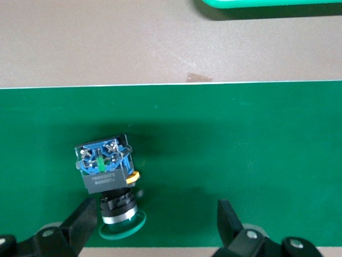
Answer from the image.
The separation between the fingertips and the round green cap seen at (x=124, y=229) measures 0.035 meters.
